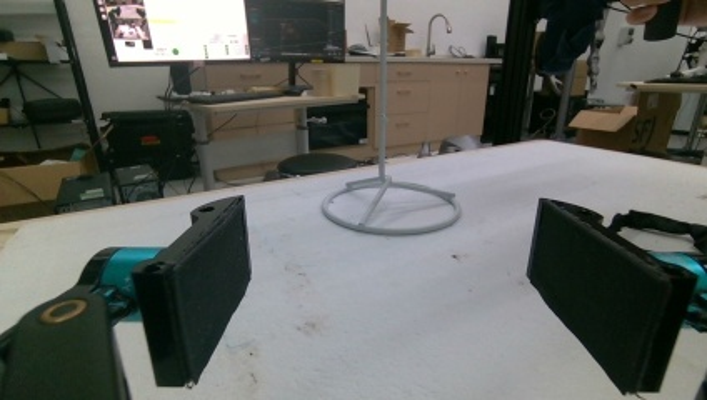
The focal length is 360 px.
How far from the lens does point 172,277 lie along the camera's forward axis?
0.205ft

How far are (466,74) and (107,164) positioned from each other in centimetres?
294.5

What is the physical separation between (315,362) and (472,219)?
0.218 metres

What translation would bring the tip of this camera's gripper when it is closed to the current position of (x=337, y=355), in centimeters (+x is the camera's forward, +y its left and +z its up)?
(6.8, 1.8, -7.1)

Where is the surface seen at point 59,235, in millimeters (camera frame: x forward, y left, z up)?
(315, 259, -31)

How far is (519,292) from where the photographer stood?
23.1 cm

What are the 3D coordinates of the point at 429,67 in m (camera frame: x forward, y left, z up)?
(3.069, -0.641, 1.127)

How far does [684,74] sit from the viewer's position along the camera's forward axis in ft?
5.943

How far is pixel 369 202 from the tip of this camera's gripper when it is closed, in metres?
0.277

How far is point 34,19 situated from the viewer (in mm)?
2224

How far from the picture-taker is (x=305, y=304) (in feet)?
0.727

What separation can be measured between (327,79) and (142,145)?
148.3 centimetres

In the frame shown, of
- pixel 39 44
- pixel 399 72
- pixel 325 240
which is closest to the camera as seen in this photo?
pixel 325 240

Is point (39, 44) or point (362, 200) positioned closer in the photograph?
point (362, 200)

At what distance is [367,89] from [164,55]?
65.80 inches

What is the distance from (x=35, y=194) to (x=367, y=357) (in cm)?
247.1

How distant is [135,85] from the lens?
260.2 centimetres

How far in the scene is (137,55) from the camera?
1405 mm

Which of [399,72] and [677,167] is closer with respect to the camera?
[677,167]

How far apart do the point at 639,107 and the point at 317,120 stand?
73.05 inches

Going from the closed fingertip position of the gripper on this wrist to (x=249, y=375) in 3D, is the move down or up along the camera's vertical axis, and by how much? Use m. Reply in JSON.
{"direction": "down", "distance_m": 0.076}

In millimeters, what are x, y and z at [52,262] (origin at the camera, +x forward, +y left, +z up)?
(272, 228, -47)

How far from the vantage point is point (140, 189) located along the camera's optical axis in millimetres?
1497

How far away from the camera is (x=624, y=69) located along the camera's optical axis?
3.531 meters

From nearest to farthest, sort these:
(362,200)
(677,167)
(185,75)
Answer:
(362,200), (677,167), (185,75)

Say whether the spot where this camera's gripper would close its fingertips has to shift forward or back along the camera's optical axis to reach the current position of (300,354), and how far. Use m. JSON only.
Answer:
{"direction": "forward", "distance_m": 0.070}

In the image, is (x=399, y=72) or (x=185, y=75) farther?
(x=399, y=72)
